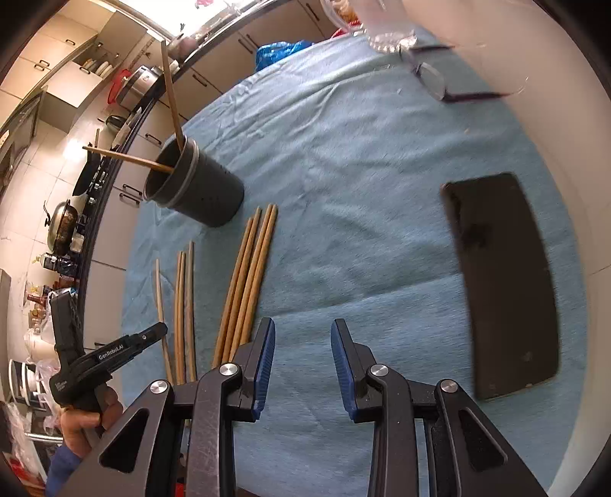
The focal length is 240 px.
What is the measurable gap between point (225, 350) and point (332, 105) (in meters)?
0.305

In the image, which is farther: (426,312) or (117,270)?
(117,270)

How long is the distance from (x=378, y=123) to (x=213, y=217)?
0.695 ft

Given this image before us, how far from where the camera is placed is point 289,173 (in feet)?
0.797

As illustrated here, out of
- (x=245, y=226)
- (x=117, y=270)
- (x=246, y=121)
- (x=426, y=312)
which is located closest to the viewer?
(x=426, y=312)

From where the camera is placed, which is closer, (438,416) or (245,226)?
(438,416)

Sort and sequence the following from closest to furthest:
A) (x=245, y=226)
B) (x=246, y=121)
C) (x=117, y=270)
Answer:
(x=245, y=226), (x=246, y=121), (x=117, y=270)

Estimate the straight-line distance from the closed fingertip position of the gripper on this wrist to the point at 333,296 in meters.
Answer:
0.061

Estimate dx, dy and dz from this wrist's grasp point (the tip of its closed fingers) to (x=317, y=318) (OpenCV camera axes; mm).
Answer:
(12, 7, 56)

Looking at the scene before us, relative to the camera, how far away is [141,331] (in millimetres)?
331

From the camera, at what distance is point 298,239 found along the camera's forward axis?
0.704 ft

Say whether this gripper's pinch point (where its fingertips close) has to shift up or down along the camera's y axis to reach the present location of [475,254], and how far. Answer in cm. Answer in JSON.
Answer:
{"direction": "up", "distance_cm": 4.3}

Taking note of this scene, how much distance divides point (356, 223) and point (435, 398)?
151 millimetres

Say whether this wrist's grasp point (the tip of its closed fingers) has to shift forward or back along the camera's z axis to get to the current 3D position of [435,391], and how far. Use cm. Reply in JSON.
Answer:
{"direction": "back", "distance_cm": 6.4}

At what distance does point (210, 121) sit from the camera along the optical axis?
1.322ft

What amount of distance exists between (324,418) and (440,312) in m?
0.120

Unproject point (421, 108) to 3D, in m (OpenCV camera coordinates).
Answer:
(0.125, -0.163, 0.181)

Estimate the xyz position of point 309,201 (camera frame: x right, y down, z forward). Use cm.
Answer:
(0.8, -6.0, 21.9)

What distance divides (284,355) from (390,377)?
0.132 metres

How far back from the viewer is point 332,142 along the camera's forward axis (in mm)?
225

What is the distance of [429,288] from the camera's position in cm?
14.9

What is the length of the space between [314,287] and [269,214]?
0.094 metres

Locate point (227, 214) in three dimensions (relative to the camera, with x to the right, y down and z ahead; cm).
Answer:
(-8.7, -5.8, 26.4)

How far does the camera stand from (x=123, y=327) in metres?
0.376

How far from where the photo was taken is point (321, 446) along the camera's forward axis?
0.150 meters

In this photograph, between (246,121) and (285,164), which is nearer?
(285,164)

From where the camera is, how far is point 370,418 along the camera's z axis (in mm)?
65
